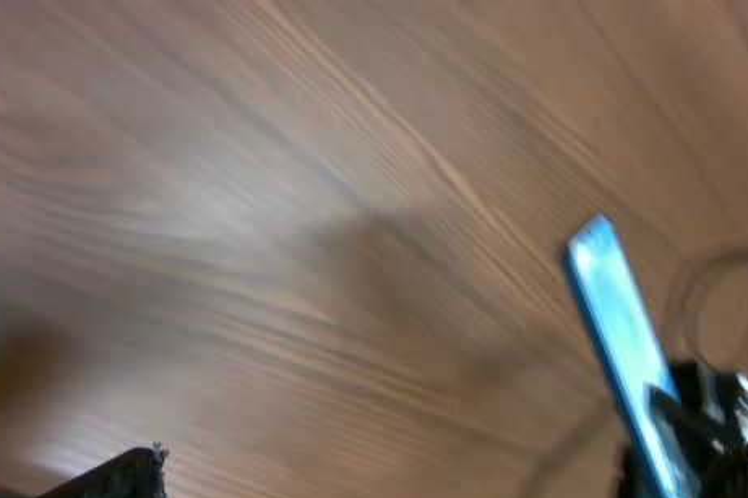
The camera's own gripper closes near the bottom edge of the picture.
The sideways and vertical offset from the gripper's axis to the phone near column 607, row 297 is 96 mm right and 50 mm down.
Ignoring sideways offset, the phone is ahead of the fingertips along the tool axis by 173 mm.
